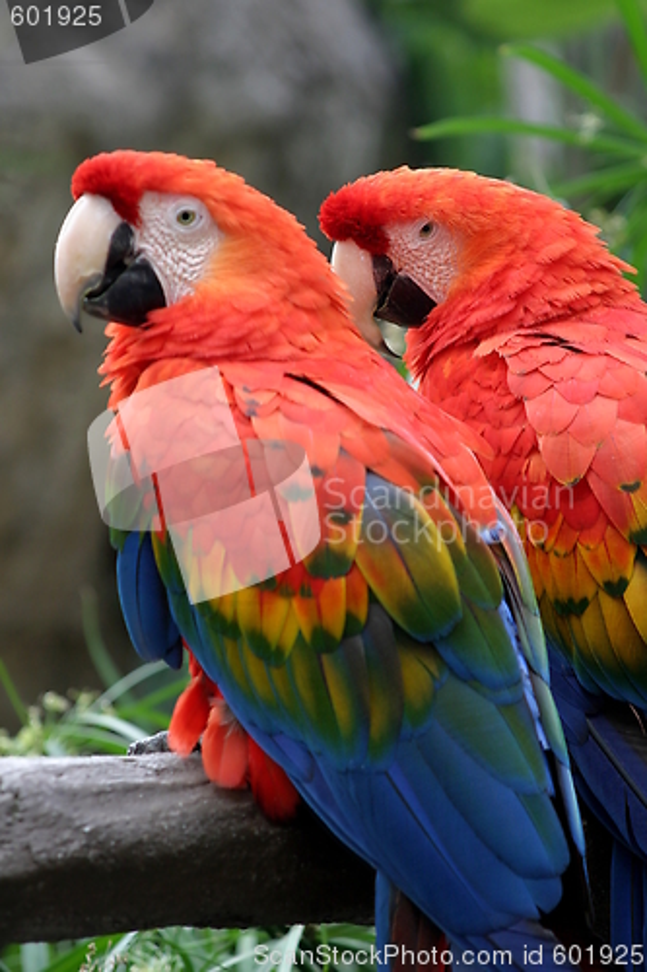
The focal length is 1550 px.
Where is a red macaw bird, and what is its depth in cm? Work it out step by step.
Pixel: (354, 543)
Endpoints: (115, 158), (546, 963)
Apparent size = √((546 - 115)² + (963 - 158)²) = 913 px
Real size ≈ 46.0 cm
Depth = focal length × real size / apparent size = 1550 × 46.0 / 913 = 78.1 cm
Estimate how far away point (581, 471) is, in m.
0.866
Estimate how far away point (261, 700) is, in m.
0.779
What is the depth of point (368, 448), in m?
0.798
